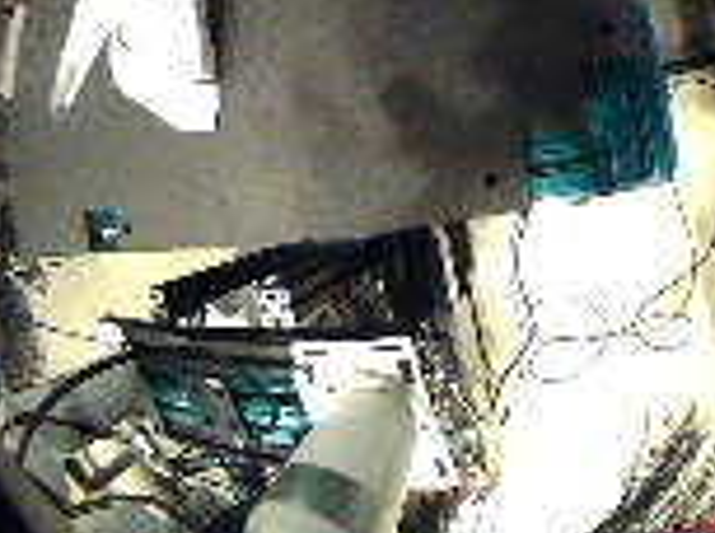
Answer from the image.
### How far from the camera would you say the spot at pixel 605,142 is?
Roughly 7.0 inches

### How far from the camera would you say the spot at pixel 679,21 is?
Roughly 21.8 inches

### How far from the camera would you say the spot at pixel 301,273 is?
Roughly 24.4 inches

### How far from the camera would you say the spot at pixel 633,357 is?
Roughly 37.4 inches

